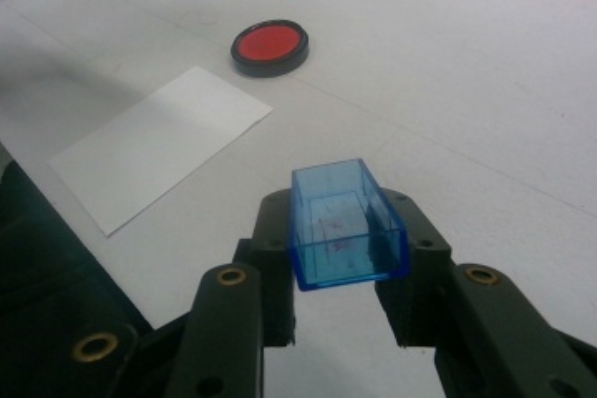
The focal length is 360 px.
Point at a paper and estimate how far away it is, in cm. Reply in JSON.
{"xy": [125, 165], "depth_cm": 26.6}
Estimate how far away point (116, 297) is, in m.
0.217
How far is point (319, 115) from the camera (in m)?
0.271
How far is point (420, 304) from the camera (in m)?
0.076
